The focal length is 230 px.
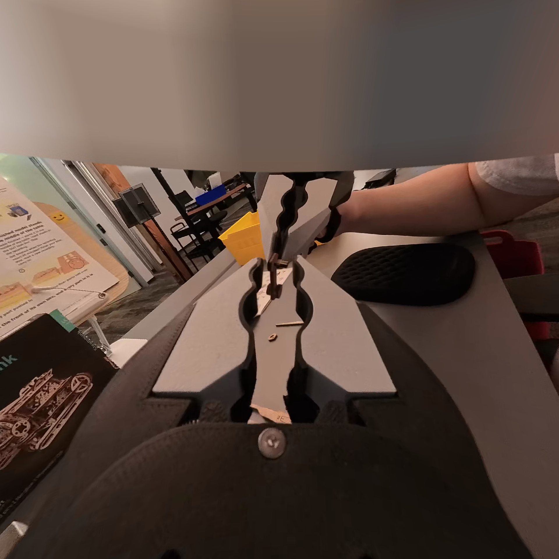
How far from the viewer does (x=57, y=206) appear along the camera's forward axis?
3404 mm

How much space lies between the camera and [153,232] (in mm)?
2656

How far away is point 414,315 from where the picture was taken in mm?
279

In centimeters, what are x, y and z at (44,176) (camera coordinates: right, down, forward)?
(-334.0, -145.6, 332.7)

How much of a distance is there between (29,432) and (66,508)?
409 millimetres

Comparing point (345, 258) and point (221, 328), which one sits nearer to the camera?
point (221, 328)

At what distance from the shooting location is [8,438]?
286 millimetres

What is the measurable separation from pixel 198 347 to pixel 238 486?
0.134ft

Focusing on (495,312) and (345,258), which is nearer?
(495,312)

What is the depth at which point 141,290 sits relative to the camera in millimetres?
4005

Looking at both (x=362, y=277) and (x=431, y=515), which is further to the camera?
(x=362, y=277)

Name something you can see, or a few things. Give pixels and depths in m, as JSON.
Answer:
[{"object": "loose stick", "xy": [288, 323], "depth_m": 0.360}]

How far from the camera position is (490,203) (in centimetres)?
30.3

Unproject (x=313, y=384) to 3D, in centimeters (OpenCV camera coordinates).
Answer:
(1.0, 3.1, 7.0)

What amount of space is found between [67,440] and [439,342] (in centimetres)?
49.9

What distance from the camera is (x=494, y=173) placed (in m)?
0.273

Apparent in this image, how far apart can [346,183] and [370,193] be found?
0.153m

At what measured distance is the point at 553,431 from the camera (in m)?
0.154
